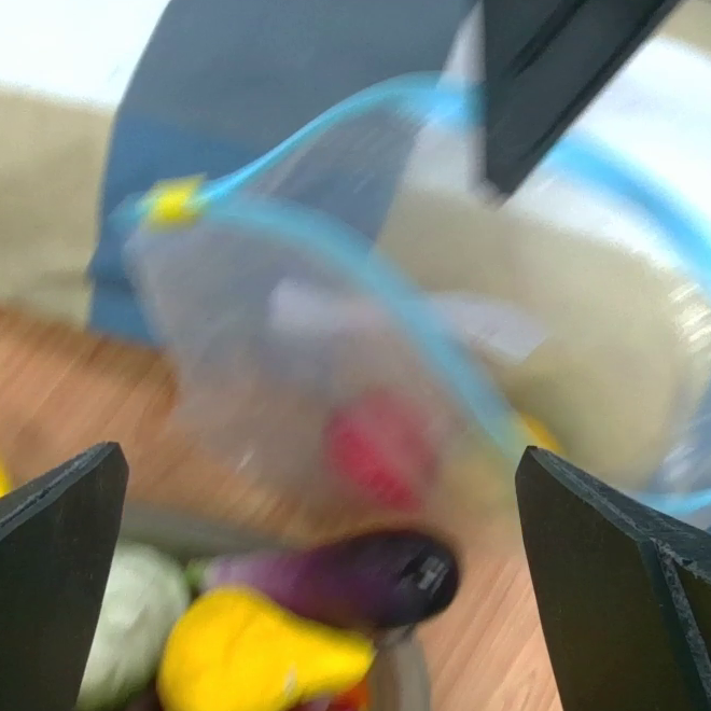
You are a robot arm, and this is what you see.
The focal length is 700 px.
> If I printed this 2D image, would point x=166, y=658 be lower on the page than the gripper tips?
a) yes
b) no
a
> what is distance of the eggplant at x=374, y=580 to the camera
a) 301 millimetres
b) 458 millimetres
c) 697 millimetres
a
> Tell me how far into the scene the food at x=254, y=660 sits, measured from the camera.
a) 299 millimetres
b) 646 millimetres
a
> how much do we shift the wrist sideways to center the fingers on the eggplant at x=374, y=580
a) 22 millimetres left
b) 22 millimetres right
b
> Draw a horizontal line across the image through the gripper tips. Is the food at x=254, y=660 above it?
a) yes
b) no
b
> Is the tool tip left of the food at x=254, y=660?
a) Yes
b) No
b
